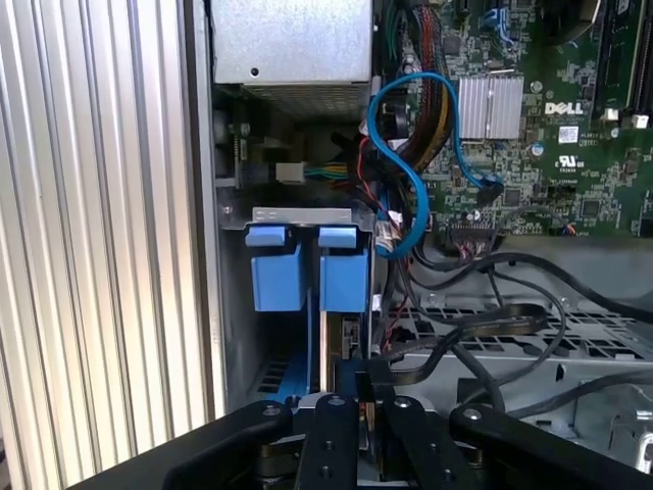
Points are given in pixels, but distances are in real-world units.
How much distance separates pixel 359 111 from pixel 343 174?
37 mm

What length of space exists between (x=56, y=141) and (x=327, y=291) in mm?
303

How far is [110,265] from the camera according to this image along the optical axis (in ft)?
1.188

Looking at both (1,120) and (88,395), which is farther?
(88,395)

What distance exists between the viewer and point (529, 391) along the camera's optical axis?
245mm

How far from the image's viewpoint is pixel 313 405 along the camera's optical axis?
0.378 ft

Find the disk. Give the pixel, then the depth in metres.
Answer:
(324, 348), 0.196 metres

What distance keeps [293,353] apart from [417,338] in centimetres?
8.9

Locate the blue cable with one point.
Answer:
[408, 174]

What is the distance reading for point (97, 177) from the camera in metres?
0.346

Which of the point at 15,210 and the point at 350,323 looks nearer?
the point at 350,323

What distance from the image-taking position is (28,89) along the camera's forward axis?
335 millimetres

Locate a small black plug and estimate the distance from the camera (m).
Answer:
(374, 377), 0.138 m

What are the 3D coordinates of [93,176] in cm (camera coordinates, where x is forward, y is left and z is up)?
(34.6, 20.3, 6.4)

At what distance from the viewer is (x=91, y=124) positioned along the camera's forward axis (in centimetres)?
33.7

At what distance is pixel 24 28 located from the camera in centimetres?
32.6

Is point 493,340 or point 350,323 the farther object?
point 493,340

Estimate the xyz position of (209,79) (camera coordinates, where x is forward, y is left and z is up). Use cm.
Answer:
(16.2, 4.8, 6.9)

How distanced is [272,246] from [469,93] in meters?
0.191

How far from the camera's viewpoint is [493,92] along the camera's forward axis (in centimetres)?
27.9
